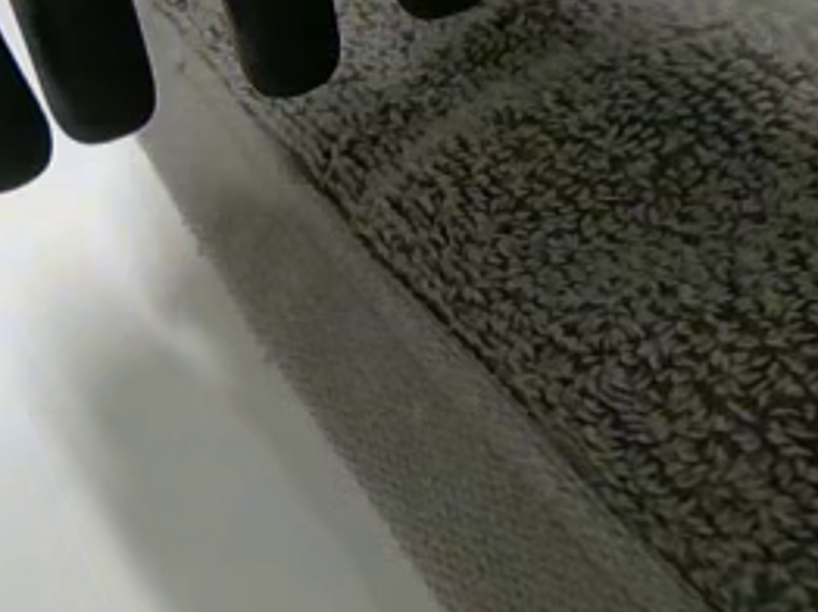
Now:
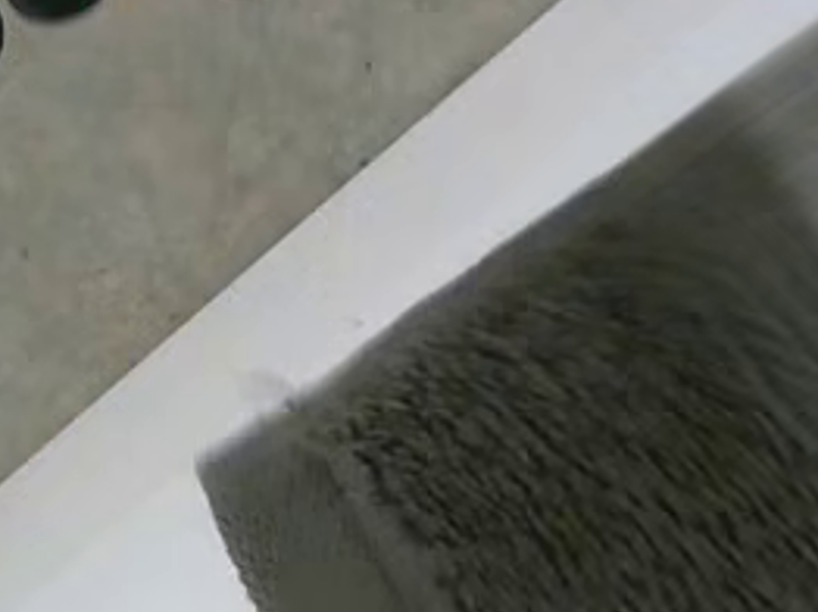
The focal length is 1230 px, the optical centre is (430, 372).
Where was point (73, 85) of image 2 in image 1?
out of view
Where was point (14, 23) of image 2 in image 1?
out of view
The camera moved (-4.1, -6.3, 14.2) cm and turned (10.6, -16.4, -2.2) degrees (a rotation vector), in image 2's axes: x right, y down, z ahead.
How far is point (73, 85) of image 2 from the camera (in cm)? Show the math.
Same point in image 1: out of view, so can't triangulate
Depth ~ 50.1 cm
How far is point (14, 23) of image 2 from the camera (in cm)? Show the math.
Same point in image 1: out of view, so can't triangulate
Depth ~ 48.9 cm
